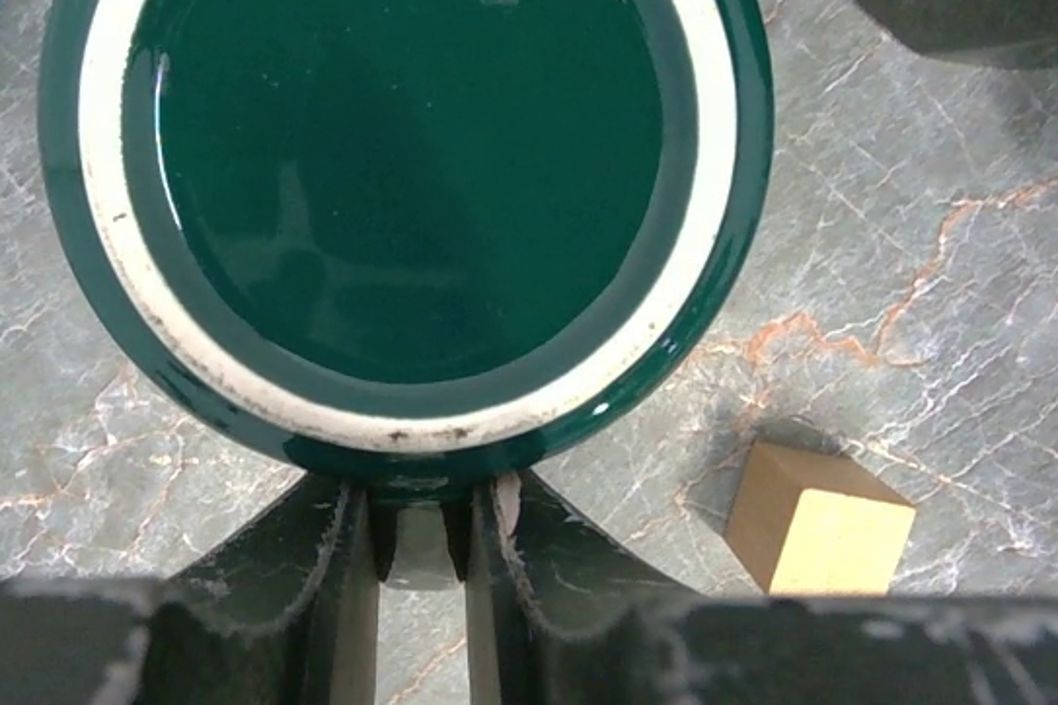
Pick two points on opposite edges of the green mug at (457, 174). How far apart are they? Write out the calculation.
True size ≈ 8.0 cm
Opposite edges: (45, 174), (766, 174)
Size in the image = 766 - 45 = 721 px
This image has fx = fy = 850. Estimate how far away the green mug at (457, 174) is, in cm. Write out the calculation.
Depth = focal length * true size / size in the image = 850 * 8.0 / 721 = 9.4 cm
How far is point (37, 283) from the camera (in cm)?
17.5
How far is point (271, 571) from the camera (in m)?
0.079
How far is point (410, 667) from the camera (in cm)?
19.9
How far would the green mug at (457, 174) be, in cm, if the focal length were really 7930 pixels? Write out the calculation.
Depth = focal length * true size / size in the image = 7930 * 8.0 / 721 = 88.0 cm
